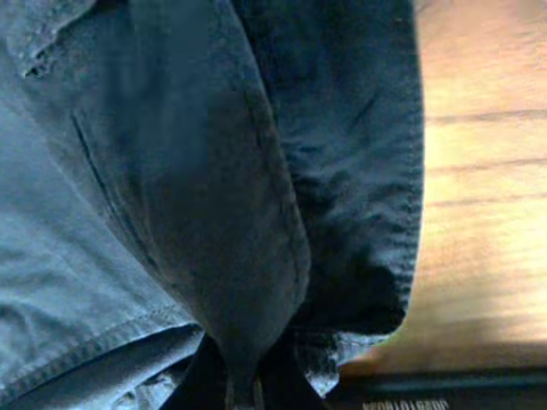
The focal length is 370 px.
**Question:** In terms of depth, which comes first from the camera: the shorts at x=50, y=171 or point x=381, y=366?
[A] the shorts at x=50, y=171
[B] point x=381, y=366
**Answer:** A

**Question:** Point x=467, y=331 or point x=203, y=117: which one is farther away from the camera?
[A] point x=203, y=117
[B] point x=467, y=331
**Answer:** B

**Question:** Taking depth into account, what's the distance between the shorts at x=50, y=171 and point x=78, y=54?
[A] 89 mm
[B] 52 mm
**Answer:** B

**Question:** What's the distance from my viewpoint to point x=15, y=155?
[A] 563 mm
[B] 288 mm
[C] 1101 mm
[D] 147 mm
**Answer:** D

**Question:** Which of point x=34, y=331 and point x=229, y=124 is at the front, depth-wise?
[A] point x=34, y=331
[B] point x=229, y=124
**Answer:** B

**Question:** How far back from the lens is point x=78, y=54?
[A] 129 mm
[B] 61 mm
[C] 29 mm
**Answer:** A

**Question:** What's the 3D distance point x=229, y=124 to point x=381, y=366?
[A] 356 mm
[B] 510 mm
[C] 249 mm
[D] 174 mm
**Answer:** D

